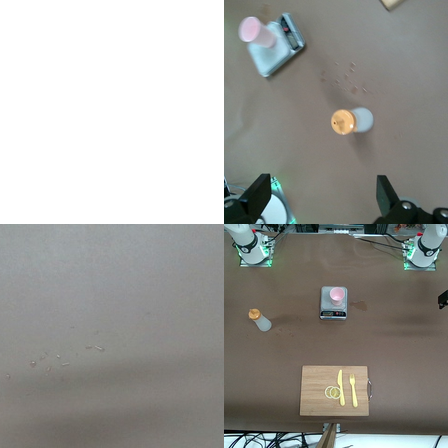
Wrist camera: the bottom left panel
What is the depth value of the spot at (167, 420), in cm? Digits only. 53.6
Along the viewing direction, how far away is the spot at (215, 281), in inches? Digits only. 20.3
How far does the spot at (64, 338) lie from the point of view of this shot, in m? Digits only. 0.513
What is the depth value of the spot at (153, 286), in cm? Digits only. 51.1
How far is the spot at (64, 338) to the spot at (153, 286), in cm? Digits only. 14.3
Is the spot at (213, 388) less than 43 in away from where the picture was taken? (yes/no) Yes
